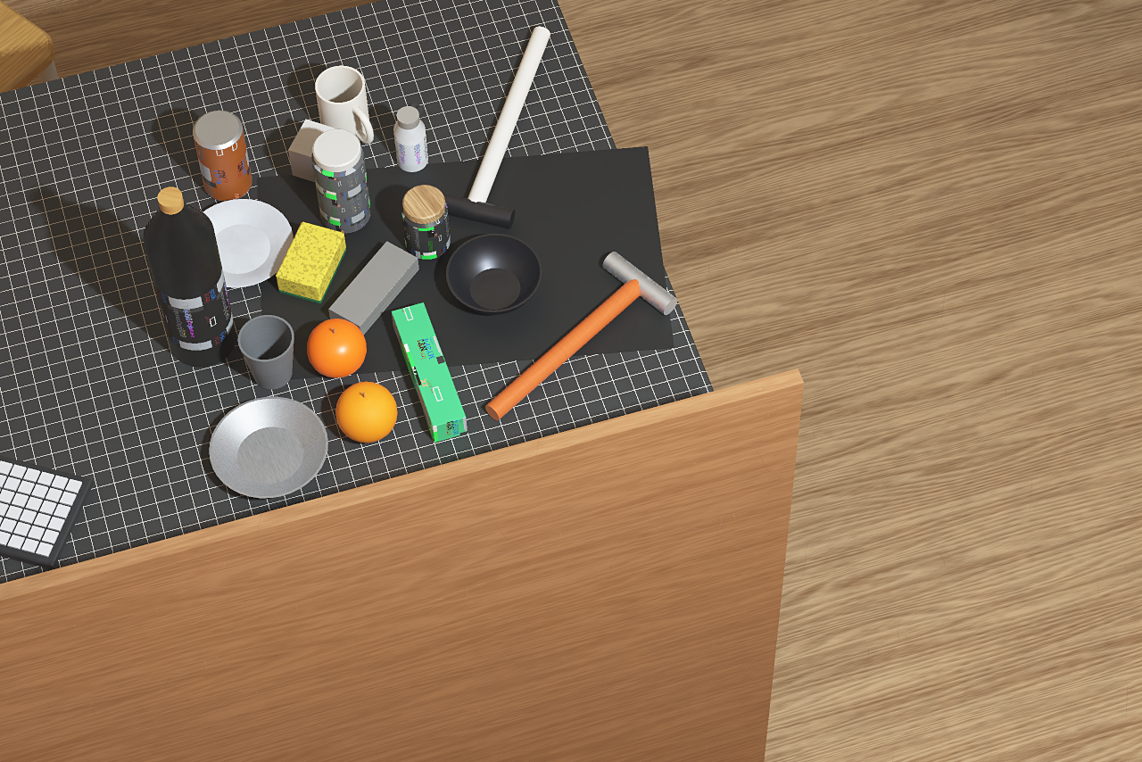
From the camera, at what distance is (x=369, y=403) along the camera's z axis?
341.5 cm

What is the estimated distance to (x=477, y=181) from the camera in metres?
3.66

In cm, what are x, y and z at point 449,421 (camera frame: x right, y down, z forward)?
(-15.4, 5.1, 343.5)

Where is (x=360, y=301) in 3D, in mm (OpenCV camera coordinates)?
(-275, -104, 3551)

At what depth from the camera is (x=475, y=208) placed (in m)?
3.63

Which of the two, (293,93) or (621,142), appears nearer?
(293,93)

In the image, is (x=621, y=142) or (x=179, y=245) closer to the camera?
(x=179, y=245)

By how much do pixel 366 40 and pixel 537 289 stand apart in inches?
19.46

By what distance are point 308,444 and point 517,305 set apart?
1.071ft

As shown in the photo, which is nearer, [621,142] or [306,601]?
[306,601]

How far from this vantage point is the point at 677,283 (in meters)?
4.64

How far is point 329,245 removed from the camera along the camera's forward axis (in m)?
3.58

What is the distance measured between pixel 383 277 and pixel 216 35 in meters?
1.53

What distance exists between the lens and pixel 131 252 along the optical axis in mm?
3634

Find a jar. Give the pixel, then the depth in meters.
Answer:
[426,222], 3.547 meters

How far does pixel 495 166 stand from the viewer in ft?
12.06

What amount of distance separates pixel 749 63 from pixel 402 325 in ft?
5.15

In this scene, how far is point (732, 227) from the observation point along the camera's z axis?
470.7 centimetres

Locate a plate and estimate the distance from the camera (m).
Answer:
(249, 240), 3.636 m
